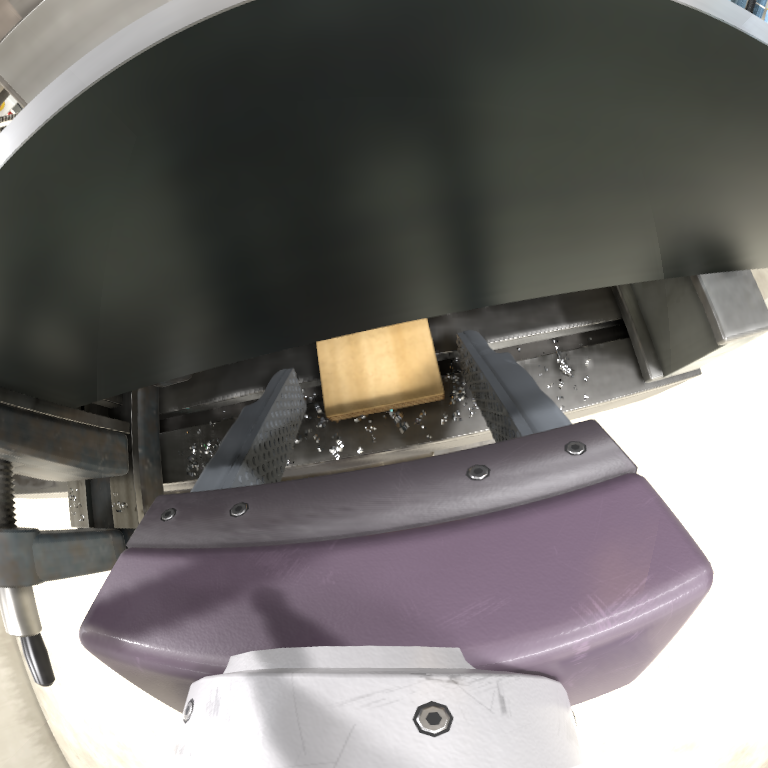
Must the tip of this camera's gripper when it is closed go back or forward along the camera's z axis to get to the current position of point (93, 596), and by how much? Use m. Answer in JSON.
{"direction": "forward", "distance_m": 0.908}

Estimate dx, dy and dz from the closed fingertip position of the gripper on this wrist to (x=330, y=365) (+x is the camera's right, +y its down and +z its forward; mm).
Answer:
(-25, -3, 1)

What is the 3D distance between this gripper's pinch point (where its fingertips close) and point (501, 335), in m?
0.071

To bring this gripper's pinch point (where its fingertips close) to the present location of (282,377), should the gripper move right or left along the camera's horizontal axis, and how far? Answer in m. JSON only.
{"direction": "left", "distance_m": 0.047}

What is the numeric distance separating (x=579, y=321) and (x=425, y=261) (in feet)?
0.472

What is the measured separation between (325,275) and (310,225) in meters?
0.020

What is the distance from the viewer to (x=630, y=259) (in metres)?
0.099

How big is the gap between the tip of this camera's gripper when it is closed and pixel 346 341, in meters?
0.023

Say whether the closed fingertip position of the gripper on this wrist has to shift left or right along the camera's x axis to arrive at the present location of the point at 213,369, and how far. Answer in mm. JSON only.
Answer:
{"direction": "left", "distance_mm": 104}

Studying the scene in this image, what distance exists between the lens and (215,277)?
7.8cm

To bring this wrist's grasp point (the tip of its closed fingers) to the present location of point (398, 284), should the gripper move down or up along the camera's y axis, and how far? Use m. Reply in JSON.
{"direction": "up", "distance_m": 0.021}

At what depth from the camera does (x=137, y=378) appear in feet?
0.406

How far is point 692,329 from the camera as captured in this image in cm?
13.4

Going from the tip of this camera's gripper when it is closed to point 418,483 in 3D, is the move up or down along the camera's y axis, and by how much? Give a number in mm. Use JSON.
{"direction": "down", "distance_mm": 26}

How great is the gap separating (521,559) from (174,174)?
82 mm

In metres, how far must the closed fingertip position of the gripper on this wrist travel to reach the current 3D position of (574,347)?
0.119

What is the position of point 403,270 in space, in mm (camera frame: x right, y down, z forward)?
(5, -30, 93)

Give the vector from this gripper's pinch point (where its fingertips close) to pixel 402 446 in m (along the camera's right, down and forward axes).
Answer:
(0.012, 0.039, 0.001)

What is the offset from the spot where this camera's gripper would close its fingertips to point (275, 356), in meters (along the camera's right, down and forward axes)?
(-0.061, -0.010, 0.024)

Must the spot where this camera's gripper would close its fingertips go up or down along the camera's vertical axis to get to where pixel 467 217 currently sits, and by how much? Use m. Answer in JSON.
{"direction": "up", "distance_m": 0.031}
